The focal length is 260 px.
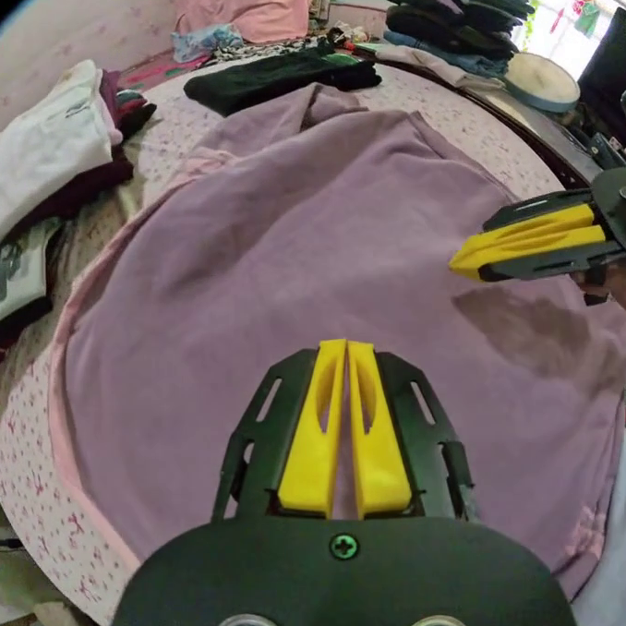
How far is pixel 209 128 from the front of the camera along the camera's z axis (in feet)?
1.281

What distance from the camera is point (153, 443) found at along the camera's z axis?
0.188m

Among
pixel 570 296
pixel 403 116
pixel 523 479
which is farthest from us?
pixel 403 116

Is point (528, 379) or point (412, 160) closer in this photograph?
point (528, 379)

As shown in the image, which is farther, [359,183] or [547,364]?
[359,183]

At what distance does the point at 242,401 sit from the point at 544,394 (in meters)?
0.297

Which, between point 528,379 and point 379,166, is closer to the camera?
point 528,379

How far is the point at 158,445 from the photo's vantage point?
188 millimetres

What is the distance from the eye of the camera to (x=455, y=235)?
0.865 feet

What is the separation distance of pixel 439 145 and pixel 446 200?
124 millimetres

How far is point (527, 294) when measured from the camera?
0.764 feet

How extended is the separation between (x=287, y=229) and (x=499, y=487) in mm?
327

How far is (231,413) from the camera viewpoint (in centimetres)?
19.5

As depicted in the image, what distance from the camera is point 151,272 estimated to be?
24.6 centimetres

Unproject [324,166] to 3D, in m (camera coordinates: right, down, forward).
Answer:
(0.010, -0.177, 0.291)

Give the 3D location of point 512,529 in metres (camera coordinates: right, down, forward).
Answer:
(0.185, 0.202, 0.140)

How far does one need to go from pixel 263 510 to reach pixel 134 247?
0.985ft

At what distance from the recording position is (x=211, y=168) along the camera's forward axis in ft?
1.005

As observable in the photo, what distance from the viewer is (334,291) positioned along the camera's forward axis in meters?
0.237

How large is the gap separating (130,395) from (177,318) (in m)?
0.085

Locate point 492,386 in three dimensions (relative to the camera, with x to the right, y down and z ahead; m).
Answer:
(0.165, 0.065, 0.196)

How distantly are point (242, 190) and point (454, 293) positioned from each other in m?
0.240

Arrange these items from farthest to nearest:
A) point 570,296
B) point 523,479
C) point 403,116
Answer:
point 403,116 → point 570,296 → point 523,479
